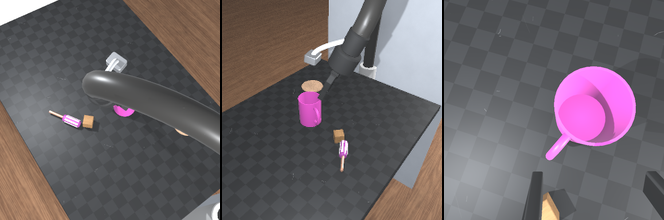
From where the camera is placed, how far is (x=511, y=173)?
0.27 meters

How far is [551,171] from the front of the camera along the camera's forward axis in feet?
0.86

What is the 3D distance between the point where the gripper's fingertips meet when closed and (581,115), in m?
0.16

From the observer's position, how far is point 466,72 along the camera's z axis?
11.64 inches

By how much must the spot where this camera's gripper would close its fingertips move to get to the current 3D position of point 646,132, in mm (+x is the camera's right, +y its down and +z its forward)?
(120, -13, 153)

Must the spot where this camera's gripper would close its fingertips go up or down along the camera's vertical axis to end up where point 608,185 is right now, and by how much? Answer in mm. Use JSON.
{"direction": "down", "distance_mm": 66}

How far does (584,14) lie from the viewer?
0.31 m

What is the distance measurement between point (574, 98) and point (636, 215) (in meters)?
0.20

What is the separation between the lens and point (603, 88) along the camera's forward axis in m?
0.22

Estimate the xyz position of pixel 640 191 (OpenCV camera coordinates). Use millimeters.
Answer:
(130, 123, 255)

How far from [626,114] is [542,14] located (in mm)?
240

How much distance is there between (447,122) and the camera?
0.924 feet

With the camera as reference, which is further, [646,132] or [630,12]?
[630,12]

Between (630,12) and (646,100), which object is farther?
(630,12)

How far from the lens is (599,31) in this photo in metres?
0.30

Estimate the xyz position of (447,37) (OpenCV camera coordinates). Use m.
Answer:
(-0.194, -0.131, 0.308)

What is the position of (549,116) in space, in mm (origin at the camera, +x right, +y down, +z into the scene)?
(-7, 11, 278)

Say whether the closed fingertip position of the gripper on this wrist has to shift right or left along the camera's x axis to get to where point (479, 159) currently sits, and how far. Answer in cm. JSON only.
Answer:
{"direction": "left", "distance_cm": 14.5}

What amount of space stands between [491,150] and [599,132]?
17.4cm

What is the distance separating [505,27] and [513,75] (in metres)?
0.09

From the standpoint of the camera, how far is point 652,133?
0.883 ft

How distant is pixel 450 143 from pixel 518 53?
189 mm

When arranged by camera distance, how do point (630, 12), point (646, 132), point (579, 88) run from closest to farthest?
point (579, 88), point (646, 132), point (630, 12)

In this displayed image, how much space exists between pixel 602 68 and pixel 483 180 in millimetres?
238

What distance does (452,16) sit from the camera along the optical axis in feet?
1.03

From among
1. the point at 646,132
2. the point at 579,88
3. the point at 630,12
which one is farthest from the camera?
the point at 630,12

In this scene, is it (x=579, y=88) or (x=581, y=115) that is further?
(x=581, y=115)
